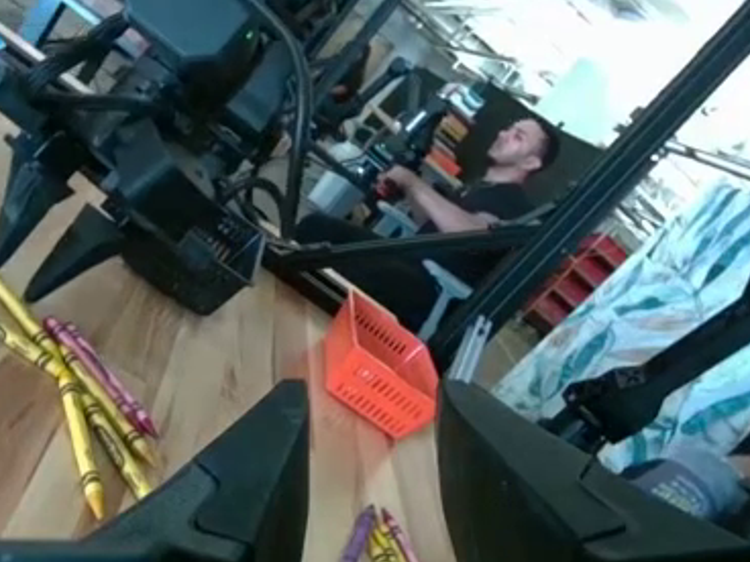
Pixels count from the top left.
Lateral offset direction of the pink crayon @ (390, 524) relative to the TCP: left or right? Right.
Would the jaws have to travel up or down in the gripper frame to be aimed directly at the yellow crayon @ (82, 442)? Down.
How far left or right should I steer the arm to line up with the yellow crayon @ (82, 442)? Left: 5.3 inches.
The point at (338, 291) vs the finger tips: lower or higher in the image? Higher.
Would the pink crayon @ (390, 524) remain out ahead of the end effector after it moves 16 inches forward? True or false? False.
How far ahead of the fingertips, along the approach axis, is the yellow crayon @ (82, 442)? About 7.8 inches.
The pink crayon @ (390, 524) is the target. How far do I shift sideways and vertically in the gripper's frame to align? Right: 1.6 inches, down: 10.5 inches.
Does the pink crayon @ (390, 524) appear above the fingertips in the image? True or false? False.
